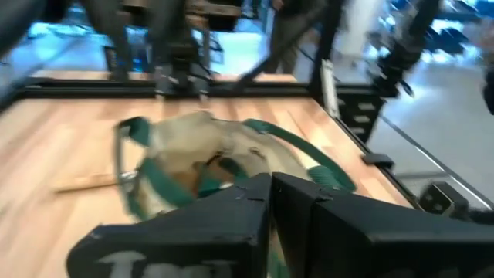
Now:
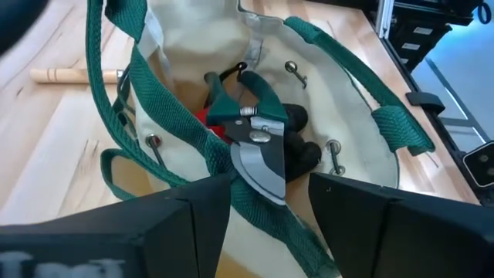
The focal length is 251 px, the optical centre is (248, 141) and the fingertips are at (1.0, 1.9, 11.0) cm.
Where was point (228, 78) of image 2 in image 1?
[211, 164]
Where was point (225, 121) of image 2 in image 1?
[211, 193]
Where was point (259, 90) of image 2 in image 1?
[234, 169]
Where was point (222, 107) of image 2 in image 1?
[208, 184]
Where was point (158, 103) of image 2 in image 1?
[165, 186]
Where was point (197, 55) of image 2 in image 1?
[187, 152]
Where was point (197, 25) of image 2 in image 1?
[185, 133]
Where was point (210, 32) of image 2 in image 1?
[194, 135]
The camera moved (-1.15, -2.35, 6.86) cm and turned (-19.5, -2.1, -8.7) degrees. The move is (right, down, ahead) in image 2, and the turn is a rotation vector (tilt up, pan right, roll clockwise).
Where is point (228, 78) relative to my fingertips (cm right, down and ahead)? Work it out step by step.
In image 1: (211, 164)
Lens distortion: small
Corrected for the turn = (211, 164) rotated by (19.5, 2.1, 8.7) degrees = (223, 72)
Parallax in y = 72 - 78 = -6 px, too small to triangulate
Estimated depth ≈ 21.0 cm
Right of the camera = (x - centre x) × depth / focal length = (228 - 248) × 21.0 / 251 = -1.7 cm
Down from the camera = (y - centre y) × depth / focal length = (78 - 141) × 21.0 / 251 = -5.3 cm
Offset = (right, down, depth) - fingertips = (-1.7, -5.3, 21.0) - (1.0, 1.9, 11.0) = (-2.7, -7.2, 10.0) cm
Would closing now pinch that exact spot? no
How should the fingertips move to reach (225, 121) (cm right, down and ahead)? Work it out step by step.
In image 1: (211, 193)
Lens distortion: small
Corrected for the turn = (211, 193) rotated by (19.5, 2.1, 8.7) degrees = (220, 101)
Parallax in y = 101 - 121 = -20 px
Pixels from centre = 101 - 141 = -40 px
Depth = (focal length × move down - pixels from centre × move ahead) / parallax = (251 × (-2.35) - (-40) × 6.86) / (-20) = (-589.85 - (-274.4)) / (-20) = -315.45 / (-20) = 15.8 cm
Right of the camera = (x - centre x) × depth / focal length = (225 - 248) × 15.8 / 251 = -1.4 cm
Down from the camera = (y - centre y) × depth / focal length = (121 - 141) × 15.8 / 251 = -1.3 cm
Offset = (right, down, depth) - fingertips = (-1.4, -1.3, 15.8) - (1.0, 1.9, 11.0) = (-2.4, -3.2, 4.8) cm
Would closing now pinch that exact spot? no
